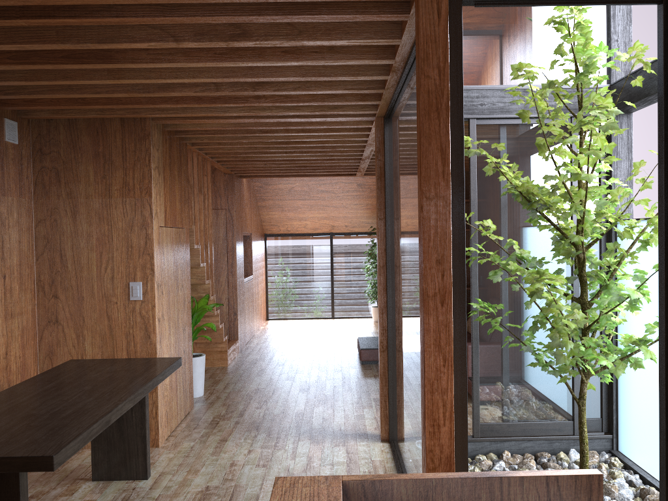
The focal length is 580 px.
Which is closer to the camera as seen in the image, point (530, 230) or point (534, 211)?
point (534, 211)

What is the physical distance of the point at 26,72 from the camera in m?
3.01

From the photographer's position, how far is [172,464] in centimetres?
375

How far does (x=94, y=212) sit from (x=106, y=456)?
5.35ft

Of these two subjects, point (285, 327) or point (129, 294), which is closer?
point (129, 294)

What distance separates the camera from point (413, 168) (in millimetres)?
2794

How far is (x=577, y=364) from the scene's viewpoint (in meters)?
3.02

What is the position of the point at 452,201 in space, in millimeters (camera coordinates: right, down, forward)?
(384, -183, 2040)

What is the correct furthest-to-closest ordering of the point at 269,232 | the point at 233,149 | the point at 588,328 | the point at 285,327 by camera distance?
the point at 269,232
the point at 285,327
the point at 233,149
the point at 588,328

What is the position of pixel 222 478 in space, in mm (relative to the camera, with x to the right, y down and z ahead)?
(-735, 1369, 3525)

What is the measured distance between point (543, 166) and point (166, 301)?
2.91m

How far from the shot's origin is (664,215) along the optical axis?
2063 millimetres

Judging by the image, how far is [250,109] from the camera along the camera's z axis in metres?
3.86

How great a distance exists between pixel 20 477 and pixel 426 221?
174 cm

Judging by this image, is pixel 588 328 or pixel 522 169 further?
pixel 522 169

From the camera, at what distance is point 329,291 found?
10459 millimetres

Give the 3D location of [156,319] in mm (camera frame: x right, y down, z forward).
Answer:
(-1310, 460, 4062)

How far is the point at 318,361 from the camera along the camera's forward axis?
6825 millimetres

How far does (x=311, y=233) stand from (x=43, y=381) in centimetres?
747

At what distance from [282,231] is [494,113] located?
664 centimetres

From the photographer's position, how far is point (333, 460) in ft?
12.4

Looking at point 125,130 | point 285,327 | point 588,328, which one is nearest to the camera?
point 588,328

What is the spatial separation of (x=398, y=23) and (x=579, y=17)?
103 cm
